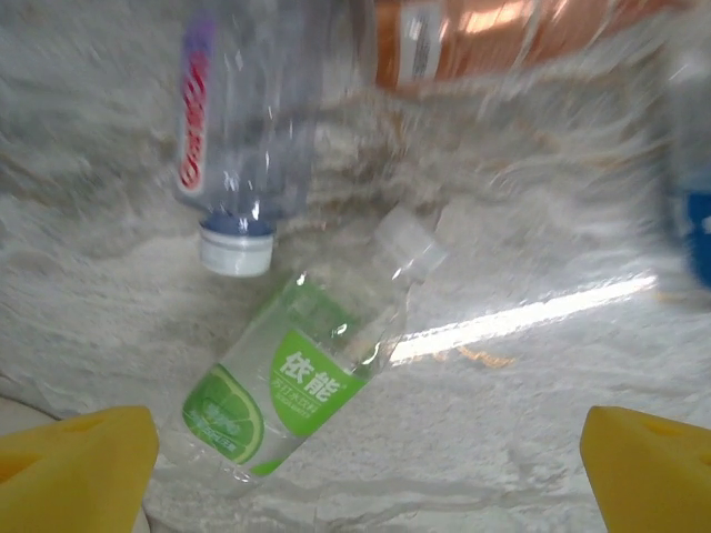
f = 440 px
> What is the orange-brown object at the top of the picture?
It looks like a bottle.
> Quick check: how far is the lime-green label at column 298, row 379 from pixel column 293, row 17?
0.149 m.
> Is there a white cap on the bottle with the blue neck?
Yes, there is.
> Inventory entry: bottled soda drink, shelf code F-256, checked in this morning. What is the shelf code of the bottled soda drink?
The shelf code is F-256.
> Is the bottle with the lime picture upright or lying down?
It is lying down on its side.
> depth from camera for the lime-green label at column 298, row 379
0.185 m.
